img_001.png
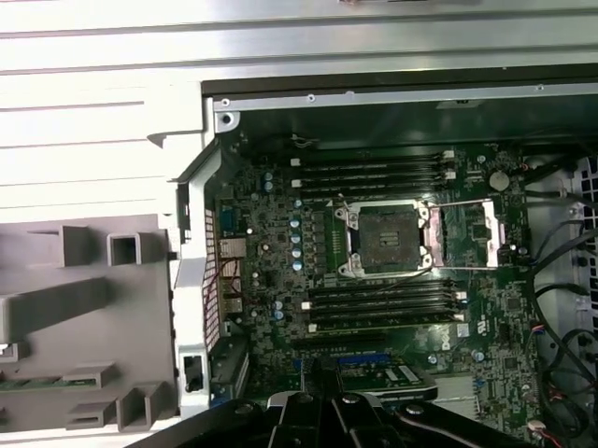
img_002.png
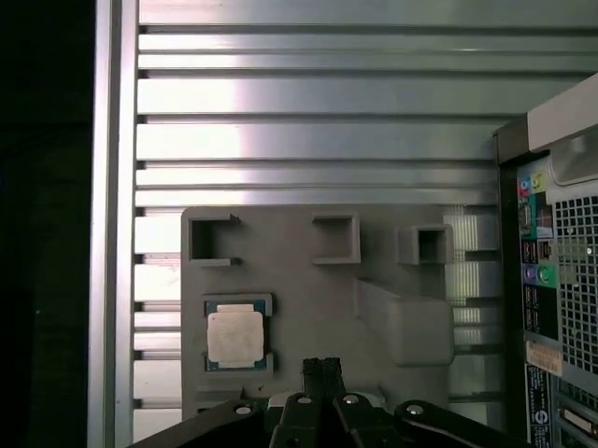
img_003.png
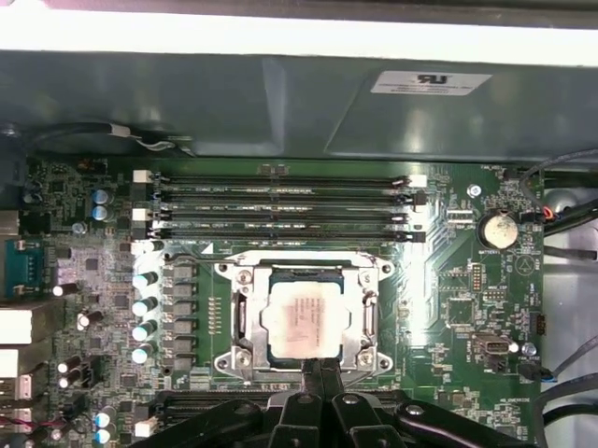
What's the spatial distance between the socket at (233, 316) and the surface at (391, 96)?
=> Roughly 14.5 centimeters.
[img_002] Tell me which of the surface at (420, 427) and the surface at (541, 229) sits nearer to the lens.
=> The surface at (420, 427) is nearer.
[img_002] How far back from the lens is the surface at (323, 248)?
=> I'd say 30.2 centimeters.
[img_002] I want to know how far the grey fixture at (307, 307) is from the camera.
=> 30.0 centimeters.
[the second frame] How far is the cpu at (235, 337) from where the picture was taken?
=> The cpu at (235, 337) sits about 28.2 centimeters away.
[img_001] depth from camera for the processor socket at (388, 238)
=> I'd say 35.9 centimeters.
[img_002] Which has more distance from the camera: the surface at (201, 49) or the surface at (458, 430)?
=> It would be the surface at (201, 49).
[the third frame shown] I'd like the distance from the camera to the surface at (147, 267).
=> Roughly 21.0 centimeters.
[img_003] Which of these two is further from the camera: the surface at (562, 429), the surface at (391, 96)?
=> The surface at (562, 429), I'd say.
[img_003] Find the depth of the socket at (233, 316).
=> Close to 20.8 centimeters.
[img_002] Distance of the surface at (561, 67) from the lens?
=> It's roughly 32.0 centimeters from the lens.
